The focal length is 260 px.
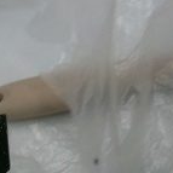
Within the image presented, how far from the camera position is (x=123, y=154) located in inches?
5.29

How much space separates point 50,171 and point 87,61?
7.2 cm

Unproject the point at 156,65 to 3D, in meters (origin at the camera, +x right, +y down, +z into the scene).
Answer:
(0.042, -0.012, 0.162)

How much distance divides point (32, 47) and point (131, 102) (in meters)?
0.077

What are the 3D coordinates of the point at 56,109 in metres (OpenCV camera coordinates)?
(-0.017, 0.013, 0.147)

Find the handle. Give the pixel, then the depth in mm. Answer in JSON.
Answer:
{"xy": [21, 101], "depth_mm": 143}

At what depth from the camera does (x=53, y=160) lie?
135 millimetres

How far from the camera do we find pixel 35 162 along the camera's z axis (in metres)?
0.135

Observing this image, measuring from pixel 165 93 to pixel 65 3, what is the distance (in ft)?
0.336

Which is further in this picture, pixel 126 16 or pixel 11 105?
pixel 126 16

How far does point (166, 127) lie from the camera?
140mm

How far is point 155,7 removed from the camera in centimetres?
19.0

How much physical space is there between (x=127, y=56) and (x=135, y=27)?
0.083 ft

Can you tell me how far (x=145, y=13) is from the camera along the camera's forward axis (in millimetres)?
187

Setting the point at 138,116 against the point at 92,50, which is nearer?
the point at 138,116

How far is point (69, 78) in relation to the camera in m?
0.160

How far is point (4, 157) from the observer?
8.9 centimetres
